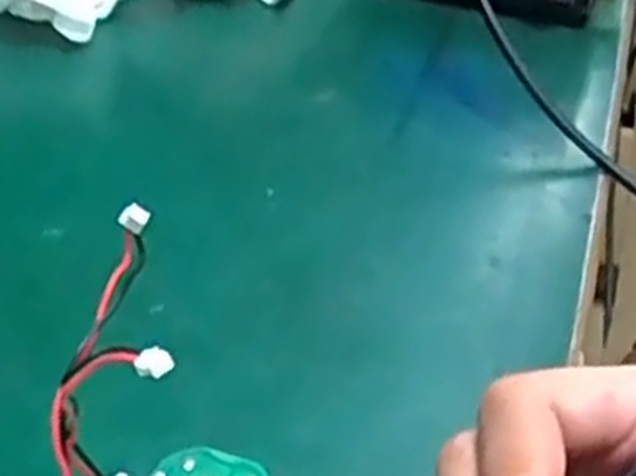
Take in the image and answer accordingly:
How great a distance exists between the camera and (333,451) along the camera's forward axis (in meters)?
0.301

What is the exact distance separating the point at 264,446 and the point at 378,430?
0.033 meters

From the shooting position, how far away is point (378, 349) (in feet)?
1.103

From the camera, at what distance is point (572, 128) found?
0.423 m

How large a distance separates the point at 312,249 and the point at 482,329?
2.65 inches

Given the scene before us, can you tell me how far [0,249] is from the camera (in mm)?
371

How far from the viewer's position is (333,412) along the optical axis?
0.315m

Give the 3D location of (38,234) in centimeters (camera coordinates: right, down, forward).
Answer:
(-9.7, -0.1, 37.7)

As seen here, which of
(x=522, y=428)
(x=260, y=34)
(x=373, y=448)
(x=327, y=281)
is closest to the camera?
(x=522, y=428)

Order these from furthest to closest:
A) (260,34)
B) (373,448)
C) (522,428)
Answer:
1. (260,34)
2. (373,448)
3. (522,428)

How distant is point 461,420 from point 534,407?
0.103 m

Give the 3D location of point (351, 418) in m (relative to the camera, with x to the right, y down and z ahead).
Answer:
(0.010, 0.053, 0.313)

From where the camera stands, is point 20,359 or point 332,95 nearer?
point 20,359

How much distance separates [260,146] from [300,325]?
10.4cm

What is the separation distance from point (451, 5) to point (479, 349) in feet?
0.826

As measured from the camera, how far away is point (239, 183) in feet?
1.320

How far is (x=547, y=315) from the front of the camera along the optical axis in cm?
35.1

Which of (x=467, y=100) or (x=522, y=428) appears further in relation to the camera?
(x=467, y=100)

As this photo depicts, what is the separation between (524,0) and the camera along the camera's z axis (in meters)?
0.531

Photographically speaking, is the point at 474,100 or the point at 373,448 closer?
the point at 373,448

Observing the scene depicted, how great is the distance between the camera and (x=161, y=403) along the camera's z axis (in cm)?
31.6

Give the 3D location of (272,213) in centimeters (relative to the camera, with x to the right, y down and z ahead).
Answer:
(-1.6, -0.9, 38.9)

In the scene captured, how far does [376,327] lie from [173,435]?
7.5 centimetres
